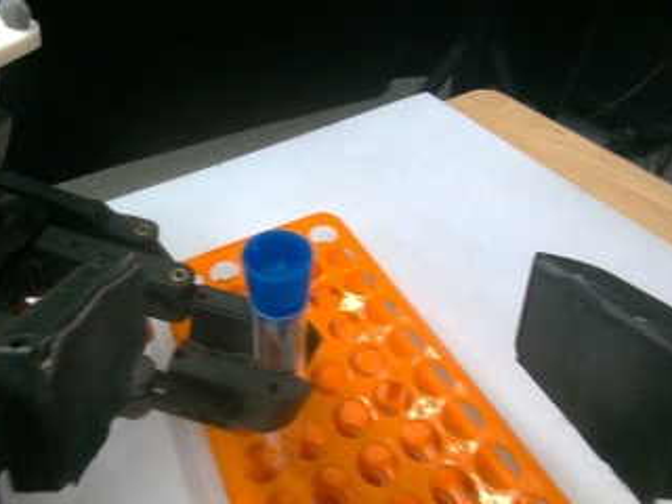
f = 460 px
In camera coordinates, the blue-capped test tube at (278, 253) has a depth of 10.7 centimeters.
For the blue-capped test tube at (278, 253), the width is 1.3 centimeters.
